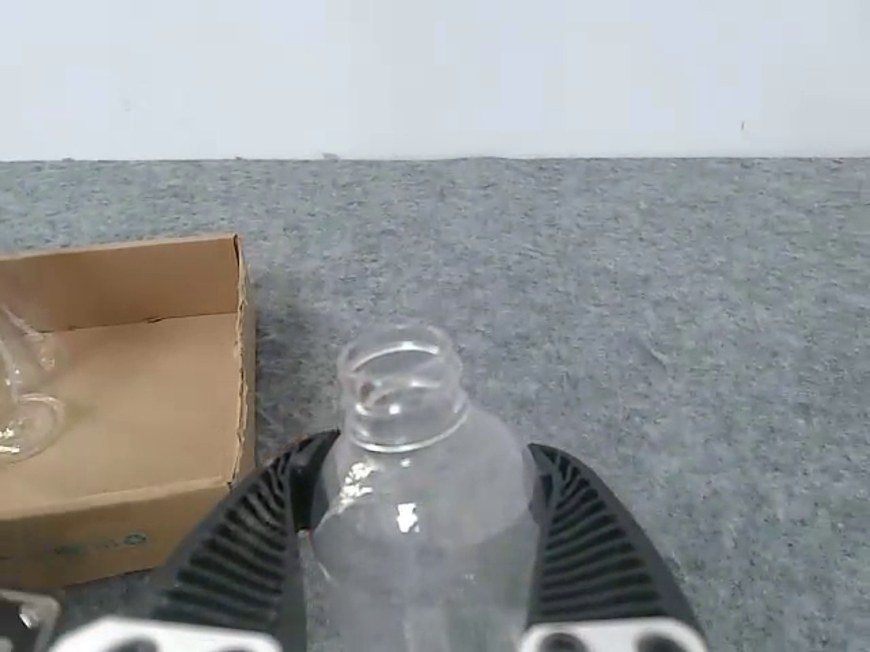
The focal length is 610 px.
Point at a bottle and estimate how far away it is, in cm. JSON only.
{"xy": [424, 539], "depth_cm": 11.1}
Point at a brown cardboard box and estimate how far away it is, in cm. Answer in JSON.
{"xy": [150, 318], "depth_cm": 35.0}
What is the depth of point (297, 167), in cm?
48.6
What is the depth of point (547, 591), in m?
0.089
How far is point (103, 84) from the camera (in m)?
0.444
